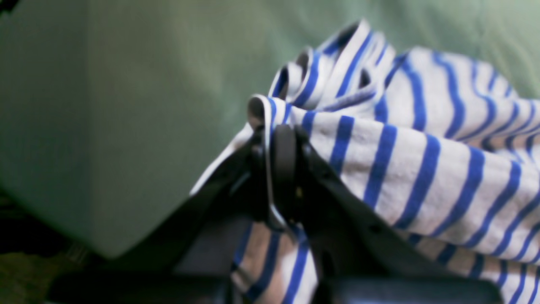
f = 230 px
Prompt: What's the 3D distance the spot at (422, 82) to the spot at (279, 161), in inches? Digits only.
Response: 4.3

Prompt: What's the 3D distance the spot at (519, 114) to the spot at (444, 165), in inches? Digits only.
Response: 2.6

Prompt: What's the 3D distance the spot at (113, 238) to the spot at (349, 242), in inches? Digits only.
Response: 5.2

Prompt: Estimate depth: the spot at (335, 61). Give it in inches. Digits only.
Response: 5.5

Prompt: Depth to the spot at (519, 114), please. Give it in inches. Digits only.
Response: 5.2

